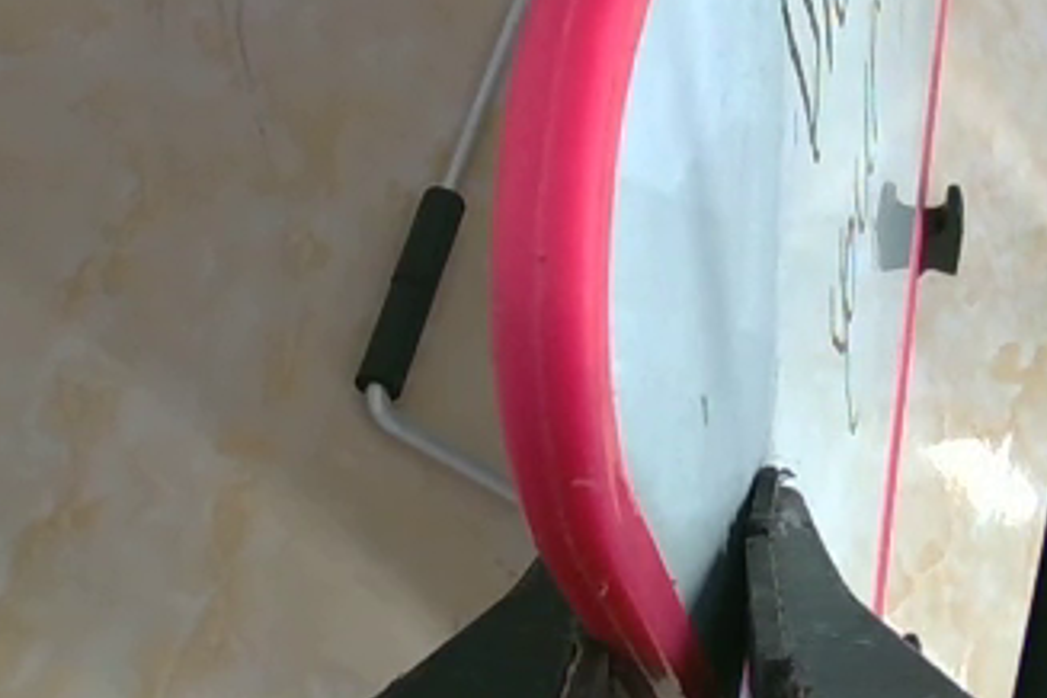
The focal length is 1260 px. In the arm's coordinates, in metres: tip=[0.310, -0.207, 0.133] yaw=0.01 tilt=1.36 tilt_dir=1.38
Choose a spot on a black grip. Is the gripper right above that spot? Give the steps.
Black grip: pixel (437, 228)
Spot straight below the gripper: (249, 654)
Gap right in the image ≈ 0.028 m
Gap up in the image ≈ 0.099 m
Image right, in the arm's axes = (cos(yaw), sin(yaw)) = (cos(0.01), sin(0.01)) = (1.000, 0.010)
Image up, in the arm's axes = (-sin(yaw), cos(yaw)) = (-0.010, 1.000)
Move = gap right × image right + gap up × image up = 0.028 × (1.000, 0.010) + 0.099 × (-0.010, 1.000) = (0.027, 0.099) m
Goal = tip + move = (0.310, -0.207) + (0.027, 0.099) = (0.337, -0.108) m
Distance to move = √(0.027² + 0.099²) = 0.103 m
Lined up (within 0.02 m)? 0.103 ≥ 0.02, so no
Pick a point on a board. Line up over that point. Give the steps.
Board: pixel (718, 104)
Spot straight below the gripper: (249, 654)
Gap right in the image ≈ -0.033 m (measured in the arm's xy plane; from this camera angle, the point appears right of the landing spot)
Gap up in the image ≈ 0.022 m
Image right, in the arm's axes = (cos(yaw), sin(yaw)) = (cos(0.01), sin(0.01)) = (1.000, 0.010)
Image up, in the arm's axes = (-sin(yaw), cos(yaw)) = (-0.010, 1.000)
Move = gap right × image right + gap up × image up = -0.033 × (1.000, 0.010) + 0.022 × (-0.010, 1.000) = (-0.033, 0.022) m
Goal = tip + move = (0.310, -0.207) + (-0.033, 0.022) = (0.277, -0.185) m
Distance to move = √((-0.033)² + 0.022²) = 0.040 m
Already lined up (within 0.02 m)? 0.040 ≥ 0.02, so no
